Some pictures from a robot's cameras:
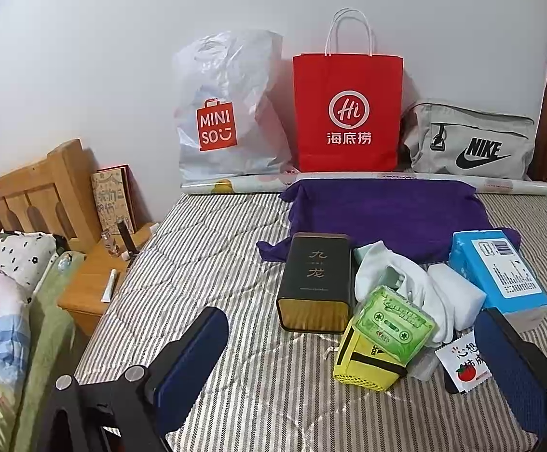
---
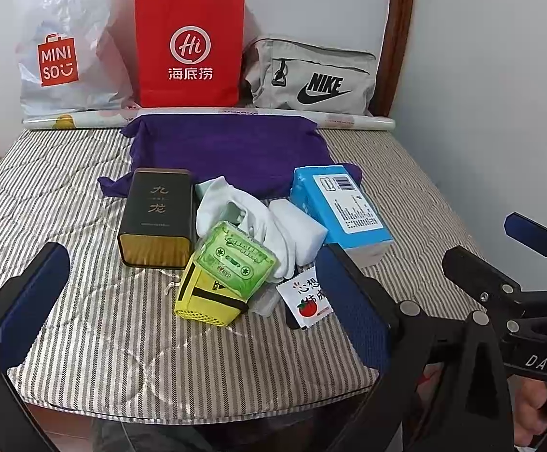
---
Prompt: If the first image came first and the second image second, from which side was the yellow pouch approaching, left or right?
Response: right

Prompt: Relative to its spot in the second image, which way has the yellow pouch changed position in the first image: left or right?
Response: right

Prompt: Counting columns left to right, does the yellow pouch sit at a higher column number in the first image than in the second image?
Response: yes

